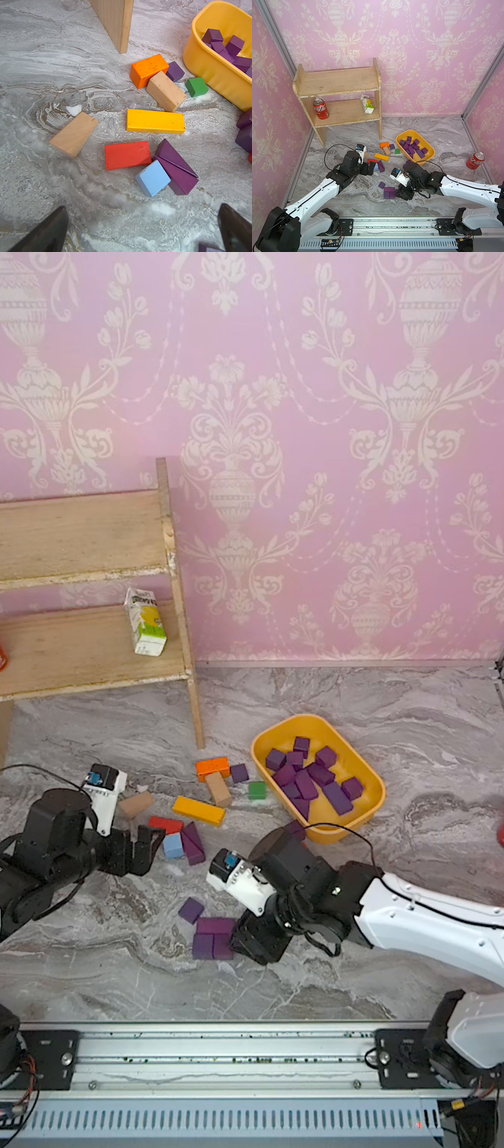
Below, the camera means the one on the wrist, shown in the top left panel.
the yellow-orange storage bin located at (222, 80) left/right of gripper = right
sensor-to-yellow-orange storage bin located at (222, 80) distance (inches) = 11
